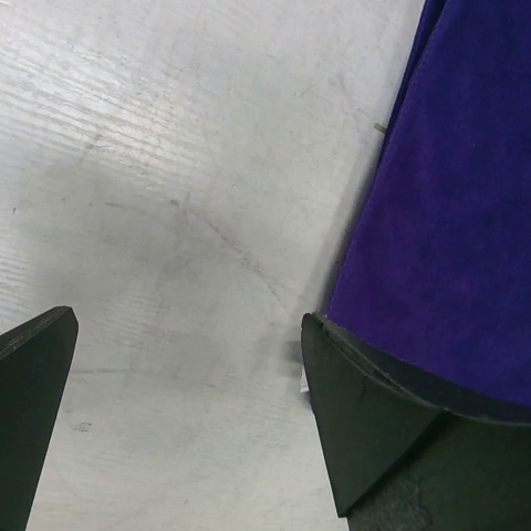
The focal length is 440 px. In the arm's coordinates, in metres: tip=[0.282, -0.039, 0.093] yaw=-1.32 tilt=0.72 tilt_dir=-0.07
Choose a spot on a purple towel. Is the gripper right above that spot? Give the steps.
Purple towel: pixel (448, 282)
Where the gripper would land: (152, 272)
Error right in the image ≈ 0.183 m
Error up in the image ≈ -0.014 m
Image right, in the arm's axes = (cos(yaw), sin(yaw)) = (cos(-1.32), sin(-1.32)) = (0.248, -0.969)
Image up, in the arm's axes = (-sin(yaw), cos(yaw)) = (0.969, 0.248)
Move = error right · image right + error up · image up = 0.183 · (0.248, -0.969) + (-0.014) · (0.969, 0.248) = (0.032, -0.181) m
Goal = tip + move = (0.282, -0.039) + (0.032, -0.181) = (0.314, -0.220) m
Distance to move = √(0.032² + (-0.181)²) = 0.184 m
Lined up (within 0.02 m)? 0.184 ≥ 0.02, so no
